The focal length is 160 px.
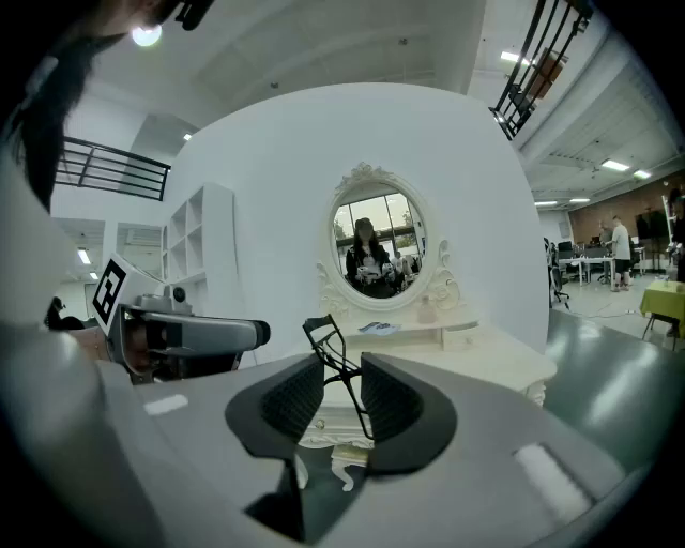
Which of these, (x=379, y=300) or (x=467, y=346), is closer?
(x=467, y=346)

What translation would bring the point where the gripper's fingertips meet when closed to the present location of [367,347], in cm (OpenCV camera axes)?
(11.7, 27.4, 56.2)

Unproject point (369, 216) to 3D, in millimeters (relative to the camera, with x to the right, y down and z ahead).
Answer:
(132, -275, 756)

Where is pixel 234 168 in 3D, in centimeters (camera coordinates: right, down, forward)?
(-92.3, -89.7, 109.0)

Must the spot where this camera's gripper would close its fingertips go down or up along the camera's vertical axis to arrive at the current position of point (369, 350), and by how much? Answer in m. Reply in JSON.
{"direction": "down", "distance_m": 0.272}

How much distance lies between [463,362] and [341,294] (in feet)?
1.841

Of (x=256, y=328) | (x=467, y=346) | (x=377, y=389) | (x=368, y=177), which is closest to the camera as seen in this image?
(x=377, y=389)

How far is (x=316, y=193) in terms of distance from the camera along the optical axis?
83.3 centimetres

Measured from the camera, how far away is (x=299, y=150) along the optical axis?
2.847 feet

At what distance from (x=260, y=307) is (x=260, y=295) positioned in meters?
0.081

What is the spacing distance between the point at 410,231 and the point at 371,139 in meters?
0.544

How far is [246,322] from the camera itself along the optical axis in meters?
0.116

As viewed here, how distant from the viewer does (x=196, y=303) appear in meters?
1.145

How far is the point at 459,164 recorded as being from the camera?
59.3cm

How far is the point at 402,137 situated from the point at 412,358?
1.016m

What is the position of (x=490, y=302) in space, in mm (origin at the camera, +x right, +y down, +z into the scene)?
(673, 133, 577)

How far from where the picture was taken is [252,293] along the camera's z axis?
40.18 inches

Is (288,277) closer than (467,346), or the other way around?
(467,346)

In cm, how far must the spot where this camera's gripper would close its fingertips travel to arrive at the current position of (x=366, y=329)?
57.6

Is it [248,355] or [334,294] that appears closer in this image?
[334,294]

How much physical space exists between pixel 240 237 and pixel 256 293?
44.0 cm

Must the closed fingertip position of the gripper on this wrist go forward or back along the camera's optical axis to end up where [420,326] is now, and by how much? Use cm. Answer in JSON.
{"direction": "forward", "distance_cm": 46.1}

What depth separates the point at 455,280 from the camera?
2.037ft

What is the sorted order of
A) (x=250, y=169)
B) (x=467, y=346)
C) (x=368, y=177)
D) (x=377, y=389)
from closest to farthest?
1. (x=377, y=389)
2. (x=467, y=346)
3. (x=368, y=177)
4. (x=250, y=169)

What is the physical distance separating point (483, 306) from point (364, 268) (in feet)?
1.934

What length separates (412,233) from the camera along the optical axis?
701 mm

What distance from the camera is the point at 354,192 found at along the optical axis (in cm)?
75.6
